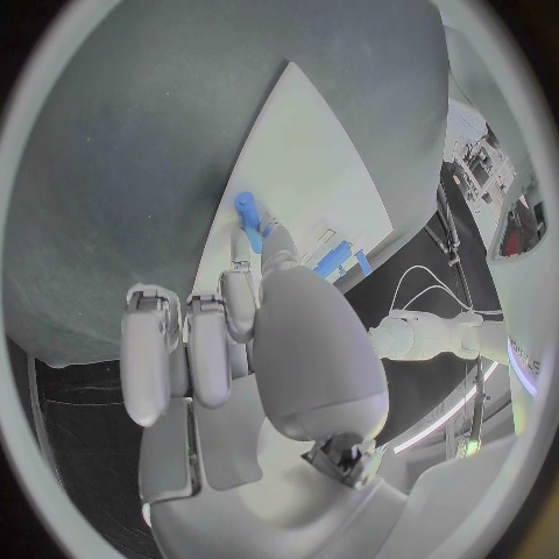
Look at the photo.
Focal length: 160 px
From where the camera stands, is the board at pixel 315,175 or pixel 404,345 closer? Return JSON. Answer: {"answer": "board at pixel 315,175"}
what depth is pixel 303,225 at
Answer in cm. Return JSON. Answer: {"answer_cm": 16.0}
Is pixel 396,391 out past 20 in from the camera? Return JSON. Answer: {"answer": true}
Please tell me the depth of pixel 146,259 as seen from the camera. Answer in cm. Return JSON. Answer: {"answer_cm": 10.6}
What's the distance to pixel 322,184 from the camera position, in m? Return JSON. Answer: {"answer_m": 0.126}
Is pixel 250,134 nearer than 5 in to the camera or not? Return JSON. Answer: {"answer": true}
